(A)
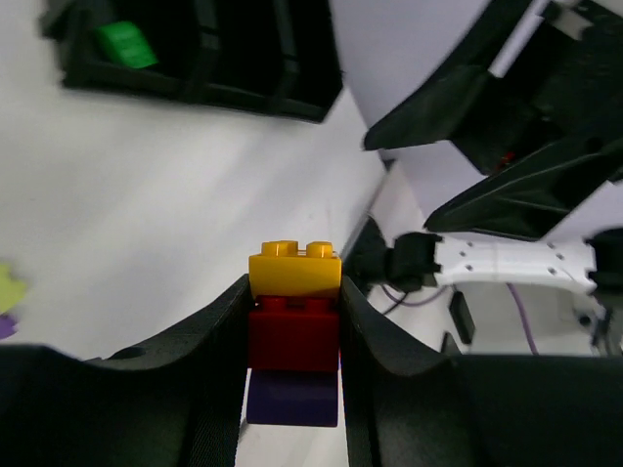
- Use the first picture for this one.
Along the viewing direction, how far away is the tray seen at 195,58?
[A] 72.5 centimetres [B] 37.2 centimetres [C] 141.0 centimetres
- B
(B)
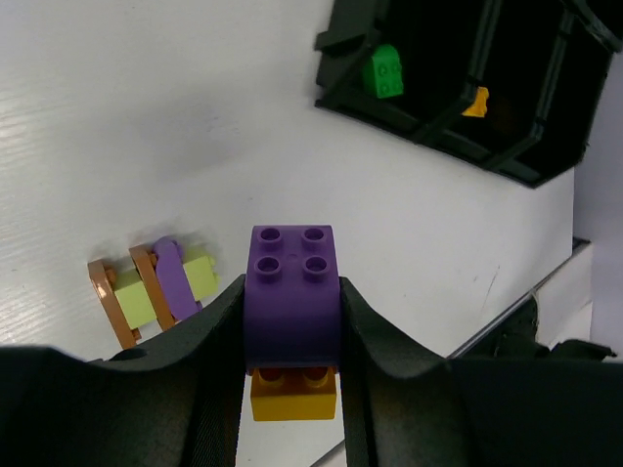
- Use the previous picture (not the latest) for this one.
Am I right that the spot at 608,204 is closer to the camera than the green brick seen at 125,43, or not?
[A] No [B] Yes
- A
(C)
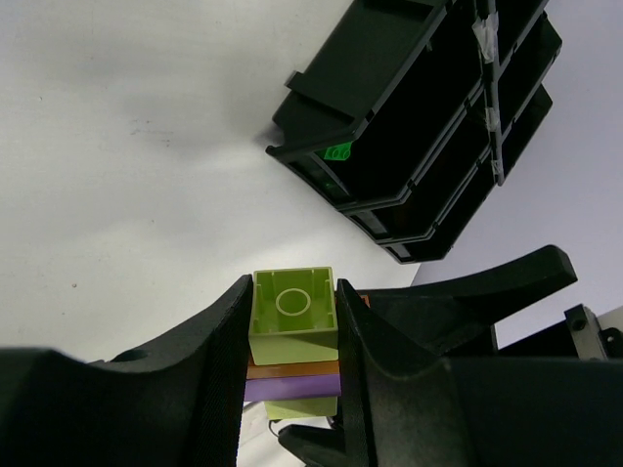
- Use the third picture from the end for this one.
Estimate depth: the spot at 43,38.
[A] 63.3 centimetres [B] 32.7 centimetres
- B
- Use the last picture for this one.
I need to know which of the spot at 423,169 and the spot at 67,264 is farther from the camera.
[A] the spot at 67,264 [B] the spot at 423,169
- B
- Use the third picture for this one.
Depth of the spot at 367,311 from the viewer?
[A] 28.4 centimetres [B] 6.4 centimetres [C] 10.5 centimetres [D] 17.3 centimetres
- C
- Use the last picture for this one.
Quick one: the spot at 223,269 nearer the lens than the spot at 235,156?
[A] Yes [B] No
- B
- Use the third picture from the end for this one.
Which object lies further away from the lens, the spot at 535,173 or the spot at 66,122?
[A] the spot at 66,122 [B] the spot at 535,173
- A
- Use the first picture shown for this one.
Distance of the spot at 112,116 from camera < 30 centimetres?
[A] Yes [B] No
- B
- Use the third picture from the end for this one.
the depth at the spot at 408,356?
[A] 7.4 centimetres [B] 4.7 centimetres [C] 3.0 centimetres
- A
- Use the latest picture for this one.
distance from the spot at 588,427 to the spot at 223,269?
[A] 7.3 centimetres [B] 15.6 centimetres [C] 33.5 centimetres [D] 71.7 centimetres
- C
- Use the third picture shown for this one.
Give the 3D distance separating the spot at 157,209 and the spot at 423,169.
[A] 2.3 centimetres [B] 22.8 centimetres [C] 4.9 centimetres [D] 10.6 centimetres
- B
